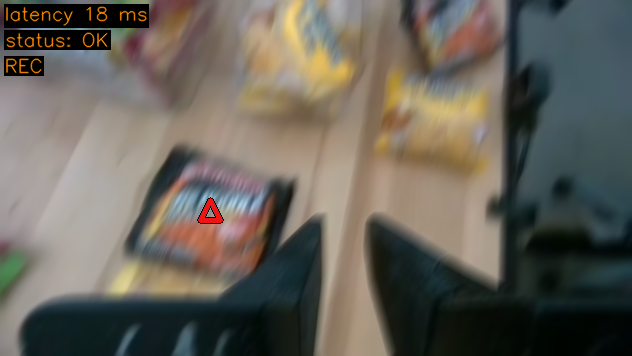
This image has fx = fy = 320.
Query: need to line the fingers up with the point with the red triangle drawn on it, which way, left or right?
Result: Left
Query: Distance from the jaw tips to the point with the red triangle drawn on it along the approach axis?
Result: 20.0 centimetres
